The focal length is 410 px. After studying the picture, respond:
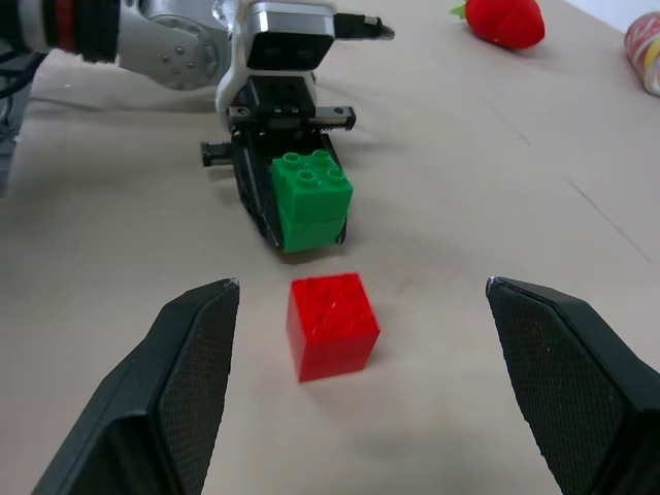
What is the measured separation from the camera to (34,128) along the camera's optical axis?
0.884 ft

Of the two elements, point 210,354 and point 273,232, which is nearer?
point 210,354

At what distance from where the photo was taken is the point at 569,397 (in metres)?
0.070

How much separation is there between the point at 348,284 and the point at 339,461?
69 mm

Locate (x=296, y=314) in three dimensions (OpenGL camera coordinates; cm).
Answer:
(-1.2, -2.7, -16.4)

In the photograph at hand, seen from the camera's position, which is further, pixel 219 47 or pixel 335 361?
pixel 219 47

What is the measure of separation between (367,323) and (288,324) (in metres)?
0.042

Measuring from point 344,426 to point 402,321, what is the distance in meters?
0.060

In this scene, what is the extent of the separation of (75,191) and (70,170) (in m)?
0.020

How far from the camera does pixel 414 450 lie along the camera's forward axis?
0.530 feet

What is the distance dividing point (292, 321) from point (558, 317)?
11.8cm

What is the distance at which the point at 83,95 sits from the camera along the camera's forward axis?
0.301 meters

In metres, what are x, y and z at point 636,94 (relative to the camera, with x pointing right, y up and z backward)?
(0.342, 0.170, -0.453)

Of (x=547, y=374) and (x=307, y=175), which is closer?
(x=547, y=374)

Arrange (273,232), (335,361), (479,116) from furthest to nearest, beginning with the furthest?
(479,116) > (273,232) > (335,361)

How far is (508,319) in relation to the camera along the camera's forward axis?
9.2 cm

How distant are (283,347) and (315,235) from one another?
6.0 cm

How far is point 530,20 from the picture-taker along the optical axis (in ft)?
1.555

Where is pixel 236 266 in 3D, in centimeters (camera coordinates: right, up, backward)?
(-4.7, -1.0, -21.4)

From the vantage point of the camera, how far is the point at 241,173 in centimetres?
22.8

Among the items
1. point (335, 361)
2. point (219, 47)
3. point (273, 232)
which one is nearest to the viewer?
point (335, 361)

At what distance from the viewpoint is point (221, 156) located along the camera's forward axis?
24.9 centimetres

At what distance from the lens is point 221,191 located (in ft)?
0.822
